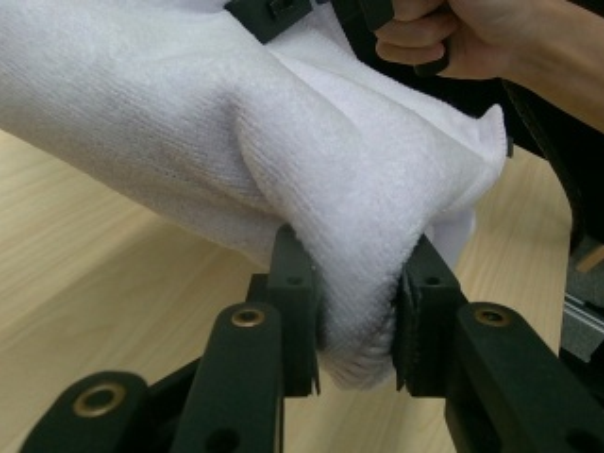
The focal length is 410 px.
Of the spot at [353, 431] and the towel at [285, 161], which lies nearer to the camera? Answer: The towel at [285, 161]
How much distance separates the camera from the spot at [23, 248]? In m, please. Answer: 0.242 m
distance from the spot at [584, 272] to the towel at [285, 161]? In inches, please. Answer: 69.2 in
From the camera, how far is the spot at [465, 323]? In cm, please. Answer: 6.8 cm
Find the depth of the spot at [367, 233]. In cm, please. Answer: 8.9 cm
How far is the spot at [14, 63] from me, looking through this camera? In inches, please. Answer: 3.9 in
